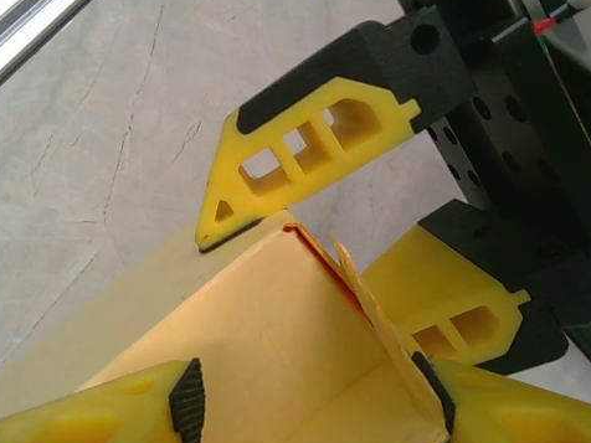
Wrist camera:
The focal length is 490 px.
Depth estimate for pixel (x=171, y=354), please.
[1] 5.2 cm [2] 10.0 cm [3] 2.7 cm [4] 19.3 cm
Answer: [2] 10.0 cm
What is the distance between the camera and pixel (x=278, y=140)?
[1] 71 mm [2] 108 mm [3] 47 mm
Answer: [2] 108 mm
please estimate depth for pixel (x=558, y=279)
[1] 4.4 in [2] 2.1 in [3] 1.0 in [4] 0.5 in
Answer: [1] 4.4 in
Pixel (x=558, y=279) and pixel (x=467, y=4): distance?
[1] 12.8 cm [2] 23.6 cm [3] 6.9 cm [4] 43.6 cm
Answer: [3] 6.9 cm
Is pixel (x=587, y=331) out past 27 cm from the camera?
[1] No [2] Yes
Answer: [2] Yes
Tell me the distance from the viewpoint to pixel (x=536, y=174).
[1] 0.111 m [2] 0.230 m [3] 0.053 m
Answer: [1] 0.111 m
